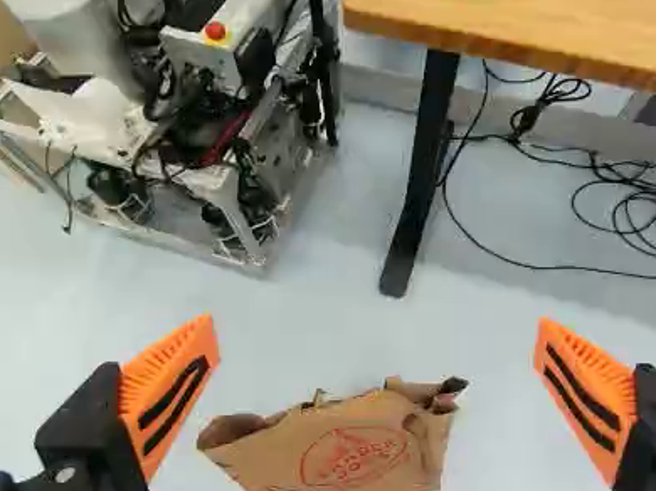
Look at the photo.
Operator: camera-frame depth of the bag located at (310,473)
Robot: It's roughly 63.9 cm from the lens.
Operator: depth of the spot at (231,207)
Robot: It's roughly 69.7 cm from the lens.
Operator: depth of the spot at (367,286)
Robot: It's roughly 94.8 cm from the lens.
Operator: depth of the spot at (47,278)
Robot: It's roughly 101.7 cm from the lens.
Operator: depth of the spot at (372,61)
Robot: It's roughly 112.7 cm from the lens.
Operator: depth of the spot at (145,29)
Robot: It's roughly 65.7 cm from the lens.
